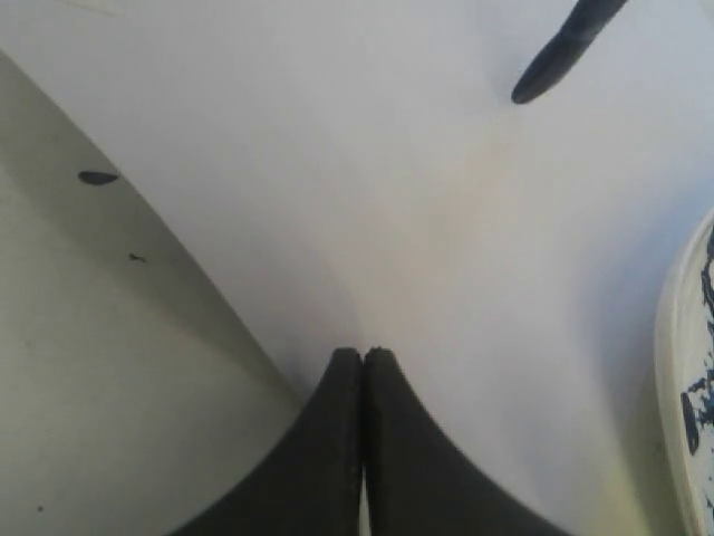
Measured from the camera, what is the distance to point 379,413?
3.48 inches

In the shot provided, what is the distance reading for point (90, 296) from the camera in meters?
0.108

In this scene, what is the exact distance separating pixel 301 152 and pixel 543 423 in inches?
4.01

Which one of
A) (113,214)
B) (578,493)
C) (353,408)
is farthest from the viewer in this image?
(578,493)

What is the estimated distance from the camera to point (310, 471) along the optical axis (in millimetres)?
72

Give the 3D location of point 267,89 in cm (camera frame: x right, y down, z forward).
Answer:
(-2.3, -4.0, 14.3)

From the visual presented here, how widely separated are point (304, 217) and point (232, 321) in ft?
0.105

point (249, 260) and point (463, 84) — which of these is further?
point (463, 84)

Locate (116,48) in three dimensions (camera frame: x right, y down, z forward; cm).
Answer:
(-5.4, -4.4, 12.6)

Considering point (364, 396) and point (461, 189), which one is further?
point (461, 189)

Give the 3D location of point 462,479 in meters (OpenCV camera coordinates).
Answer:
(0.014, 0.030, 0.071)

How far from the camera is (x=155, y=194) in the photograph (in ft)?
0.394

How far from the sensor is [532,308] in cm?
16.9

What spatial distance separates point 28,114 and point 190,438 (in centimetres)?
7.3

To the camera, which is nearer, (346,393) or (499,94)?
(346,393)

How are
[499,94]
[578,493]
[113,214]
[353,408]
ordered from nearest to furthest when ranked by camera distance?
[353,408], [113,214], [578,493], [499,94]

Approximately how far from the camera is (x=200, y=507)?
0.349ft

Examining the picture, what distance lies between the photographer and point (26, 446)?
0.096 meters

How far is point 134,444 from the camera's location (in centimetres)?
10.4

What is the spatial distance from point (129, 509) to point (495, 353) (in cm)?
9.9

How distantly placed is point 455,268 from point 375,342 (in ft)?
0.119

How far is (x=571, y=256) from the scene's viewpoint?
0.608ft

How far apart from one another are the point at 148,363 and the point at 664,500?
16.1 cm
